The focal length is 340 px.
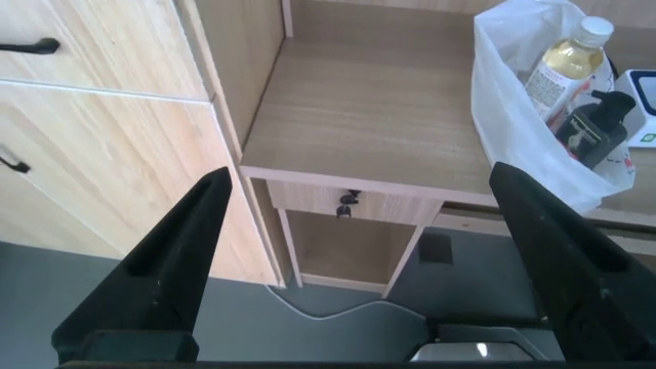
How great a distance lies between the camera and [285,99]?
56.8 centimetres

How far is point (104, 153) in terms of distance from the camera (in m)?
0.535

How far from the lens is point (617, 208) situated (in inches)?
18.16

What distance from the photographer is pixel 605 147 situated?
0.413 metres

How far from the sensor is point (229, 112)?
0.448 meters

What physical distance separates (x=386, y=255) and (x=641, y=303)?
97.2cm

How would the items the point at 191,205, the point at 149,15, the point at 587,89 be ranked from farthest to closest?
the point at 587,89, the point at 149,15, the point at 191,205

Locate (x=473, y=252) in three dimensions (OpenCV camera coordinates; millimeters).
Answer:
(513, 202, 1168)

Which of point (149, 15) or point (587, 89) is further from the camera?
point (587, 89)

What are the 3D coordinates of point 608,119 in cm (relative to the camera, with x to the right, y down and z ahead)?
(34.0, -8.9, 40.3)

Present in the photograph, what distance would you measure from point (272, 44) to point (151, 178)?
1.015ft

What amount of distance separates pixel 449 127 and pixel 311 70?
0.848 feet

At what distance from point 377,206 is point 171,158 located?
32.8 centimetres

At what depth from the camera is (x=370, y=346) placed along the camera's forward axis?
1011 millimetres

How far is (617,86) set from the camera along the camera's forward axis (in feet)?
1.738

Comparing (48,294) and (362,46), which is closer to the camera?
(362,46)

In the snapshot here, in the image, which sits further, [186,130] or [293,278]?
[293,278]

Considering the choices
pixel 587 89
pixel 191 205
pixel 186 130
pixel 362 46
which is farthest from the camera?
pixel 362 46

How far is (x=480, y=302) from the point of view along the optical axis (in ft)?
3.532

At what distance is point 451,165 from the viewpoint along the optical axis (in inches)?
19.59

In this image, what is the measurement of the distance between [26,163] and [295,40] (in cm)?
52.6

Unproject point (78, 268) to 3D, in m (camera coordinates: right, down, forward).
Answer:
(-0.827, 0.252, 1.172)

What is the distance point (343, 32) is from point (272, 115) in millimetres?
262
